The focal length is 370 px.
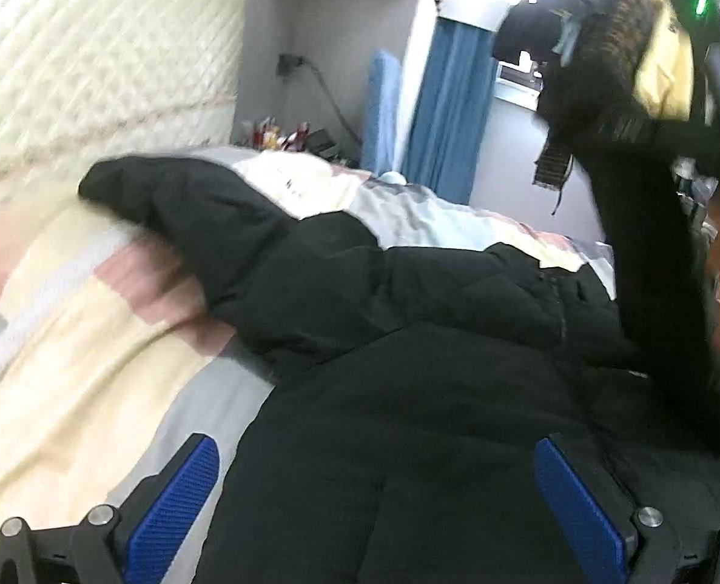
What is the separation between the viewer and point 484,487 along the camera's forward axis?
20.3 centimetres

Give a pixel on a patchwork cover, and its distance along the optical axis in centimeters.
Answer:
(94,354), 25.6 centimeters

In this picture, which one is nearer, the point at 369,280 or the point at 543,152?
the point at 369,280

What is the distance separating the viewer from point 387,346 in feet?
1.04

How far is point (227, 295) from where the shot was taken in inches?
12.22

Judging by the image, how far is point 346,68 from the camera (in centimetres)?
117.5

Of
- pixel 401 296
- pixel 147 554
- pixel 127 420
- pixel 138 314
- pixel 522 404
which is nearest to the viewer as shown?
pixel 147 554

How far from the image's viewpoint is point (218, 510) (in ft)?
0.55

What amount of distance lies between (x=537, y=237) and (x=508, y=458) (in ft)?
2.14

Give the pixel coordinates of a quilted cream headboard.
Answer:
(46,88)

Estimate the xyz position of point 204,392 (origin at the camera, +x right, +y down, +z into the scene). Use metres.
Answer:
(-0.127, 0.079, 0.275)

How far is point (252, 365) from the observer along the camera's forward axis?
312 mm

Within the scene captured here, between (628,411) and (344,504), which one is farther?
(628,411)

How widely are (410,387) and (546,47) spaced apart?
1.74 m

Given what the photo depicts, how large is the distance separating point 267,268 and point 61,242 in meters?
0.26

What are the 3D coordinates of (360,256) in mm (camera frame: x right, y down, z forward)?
(0, -34, 353)

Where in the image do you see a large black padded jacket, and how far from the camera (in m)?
(440, 366), 0.306 m

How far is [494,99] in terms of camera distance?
182.7 centimetres

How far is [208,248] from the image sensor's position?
317 millimetres

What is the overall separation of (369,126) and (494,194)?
1.41 m
